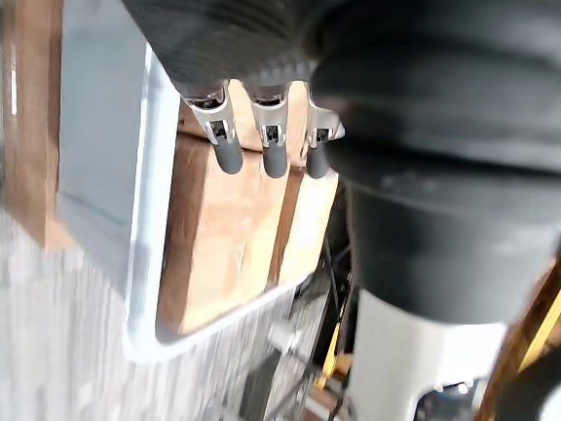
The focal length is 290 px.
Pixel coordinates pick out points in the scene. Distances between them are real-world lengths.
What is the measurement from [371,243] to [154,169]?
25.5cm

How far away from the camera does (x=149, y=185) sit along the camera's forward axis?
0.275 metres

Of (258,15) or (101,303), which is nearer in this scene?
(258,15)

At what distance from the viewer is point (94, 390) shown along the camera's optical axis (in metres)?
0.972

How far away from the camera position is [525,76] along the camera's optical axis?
0.040m

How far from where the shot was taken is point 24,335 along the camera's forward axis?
0.738 meters

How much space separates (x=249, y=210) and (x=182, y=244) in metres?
0.091

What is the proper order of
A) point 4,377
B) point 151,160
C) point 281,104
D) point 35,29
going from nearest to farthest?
point 281,104
point 151,160
point 35,29
point 4,377

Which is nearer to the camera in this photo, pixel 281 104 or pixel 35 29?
pixel 281 104

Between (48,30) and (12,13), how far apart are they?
0.108 metres

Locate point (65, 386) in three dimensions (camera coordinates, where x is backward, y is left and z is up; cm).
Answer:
(-88.1, 63.7, -52.3)

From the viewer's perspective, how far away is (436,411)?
0.056 meters

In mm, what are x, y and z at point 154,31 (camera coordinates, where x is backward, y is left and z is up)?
(-85, 35, 50)

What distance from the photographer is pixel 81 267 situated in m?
0.796

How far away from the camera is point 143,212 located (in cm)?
28.1

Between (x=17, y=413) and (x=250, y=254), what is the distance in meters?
0.907

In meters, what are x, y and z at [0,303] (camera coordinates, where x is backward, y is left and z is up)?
(-0.671, 0.625, -0.209)

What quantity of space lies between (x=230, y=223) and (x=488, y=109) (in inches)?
12.51

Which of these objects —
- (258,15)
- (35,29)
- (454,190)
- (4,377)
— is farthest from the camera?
(4,377)

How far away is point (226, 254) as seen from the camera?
355 mm

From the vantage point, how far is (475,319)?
0.168 feet

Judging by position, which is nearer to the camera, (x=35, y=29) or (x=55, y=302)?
(x=35, y=29)

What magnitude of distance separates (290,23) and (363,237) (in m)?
0.050
